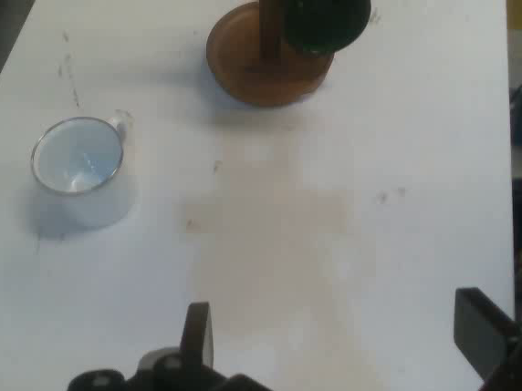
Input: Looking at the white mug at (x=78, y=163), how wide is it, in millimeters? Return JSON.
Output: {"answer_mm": 91}
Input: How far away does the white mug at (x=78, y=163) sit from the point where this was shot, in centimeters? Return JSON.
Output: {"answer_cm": 58.7}
